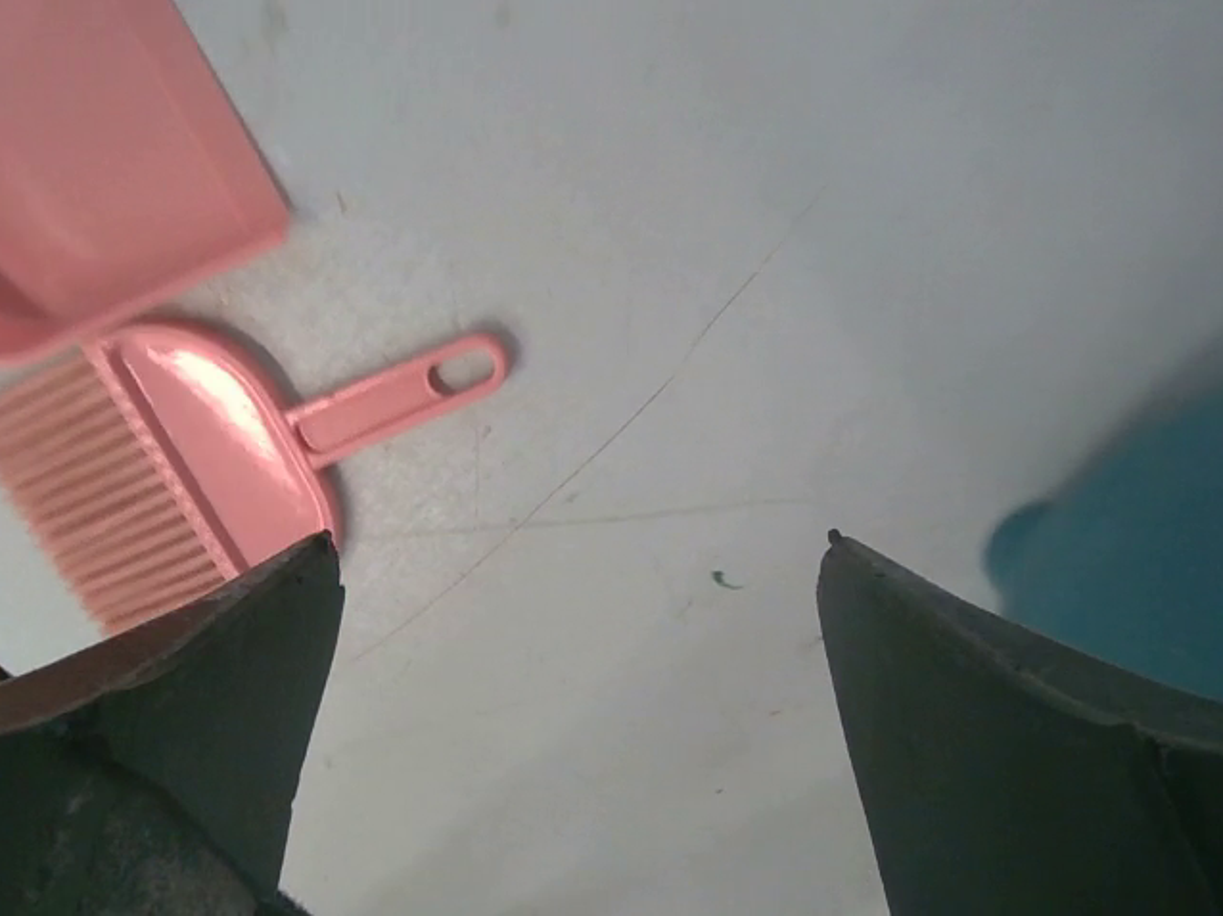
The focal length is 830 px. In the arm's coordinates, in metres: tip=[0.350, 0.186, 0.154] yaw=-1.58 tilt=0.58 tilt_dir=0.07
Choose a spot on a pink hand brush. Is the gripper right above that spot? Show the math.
Pink hand brush: at (154, 457)
Going straight down, the gripper lands at: (601, 377)
Gap right in the picture ≈ -0.163 m
Gap up in the picture ≈ -0.032 m
Picture right, in the arm's axes = (cos(yaw), sin(yaw)) = (cos(-1.58), sin(-1.58)) = (-0.009, -1.000)
Picture up, in the arm's axes = (-sin(yaw), cos(yaw)) = (1.000, -0.009)
Move = gap right · picture right + gap up · picture up = -0.163 · (-0.009, -1.000) + (-0.032) · (1.000, -0.009) = (-0.031, 0.163) m
New position = tip + move = (0.350, 0.186) + (-0.031, 0.163) = (0.319, 0.349) m
Distance to move = √((-0.031)² + 0.163²) = 0.166 m
Lined up (within 0.02 m)? 0.166 ≥ 0.02, so no
